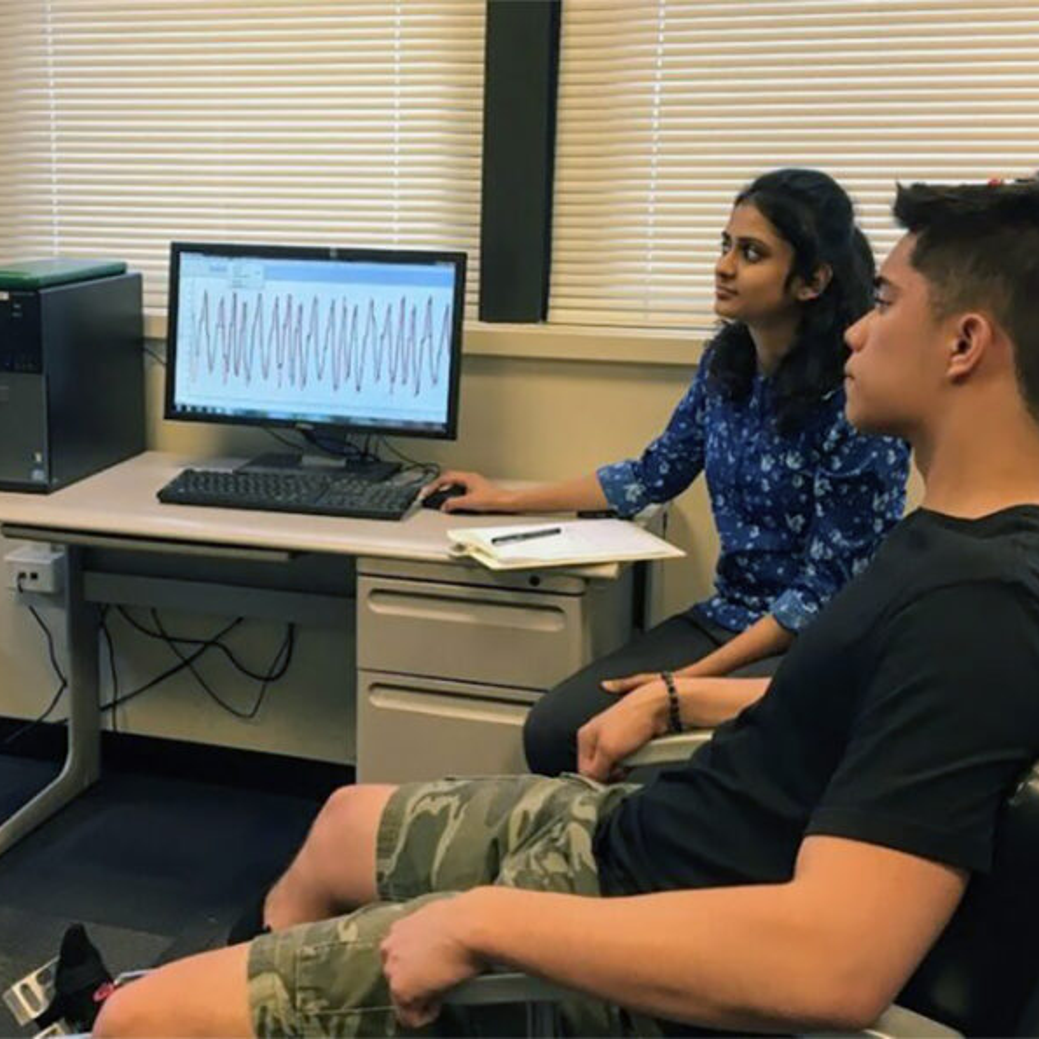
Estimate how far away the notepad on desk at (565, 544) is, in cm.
232.4
